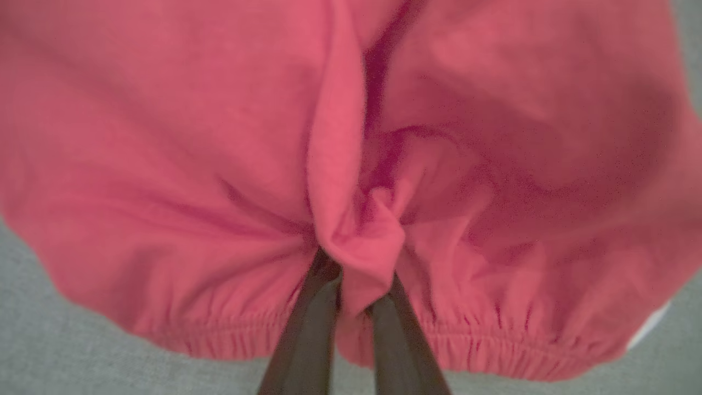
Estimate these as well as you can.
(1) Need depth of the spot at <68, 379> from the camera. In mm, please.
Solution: 92 millimetres.
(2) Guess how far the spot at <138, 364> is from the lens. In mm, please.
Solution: 95 millimetres.
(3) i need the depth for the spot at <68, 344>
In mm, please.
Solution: 92 millimetres.
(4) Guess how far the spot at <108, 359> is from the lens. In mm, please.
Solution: 94 millimetres.
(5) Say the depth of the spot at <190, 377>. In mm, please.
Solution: 98 millimetres.
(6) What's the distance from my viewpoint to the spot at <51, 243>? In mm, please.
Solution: 77 millimetres.
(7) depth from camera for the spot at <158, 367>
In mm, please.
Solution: 96 millimetres.
